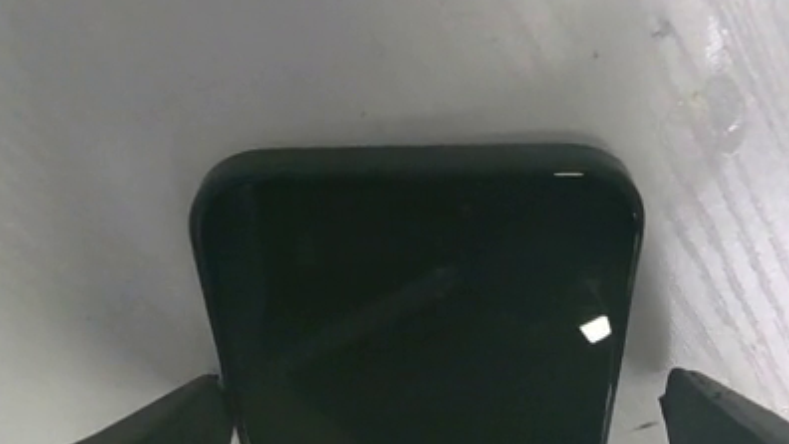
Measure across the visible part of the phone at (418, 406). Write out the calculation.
Real size ≈ 7.2 cm
Opposite edges: (232, 409), (611, 404)
Size in pixels = √((611 - 232)² + (409 - 404)²) = 379 px
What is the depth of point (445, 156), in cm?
12.0
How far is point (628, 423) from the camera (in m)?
0.161
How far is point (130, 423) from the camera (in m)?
0.114
